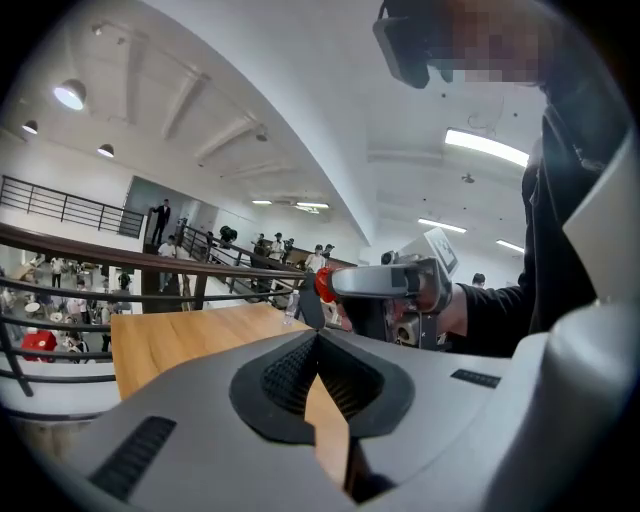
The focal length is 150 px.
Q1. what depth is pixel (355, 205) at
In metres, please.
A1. About 2.59 metres.

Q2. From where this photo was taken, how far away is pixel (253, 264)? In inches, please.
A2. It's 108 inches away.

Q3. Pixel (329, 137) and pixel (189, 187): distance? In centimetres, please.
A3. That's roughly 569 centimetres.

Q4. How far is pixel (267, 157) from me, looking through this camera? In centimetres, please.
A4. 360 centimetres.

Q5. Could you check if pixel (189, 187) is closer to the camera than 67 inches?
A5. No.

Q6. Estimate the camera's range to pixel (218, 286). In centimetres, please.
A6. Maybe 274 centimetres.

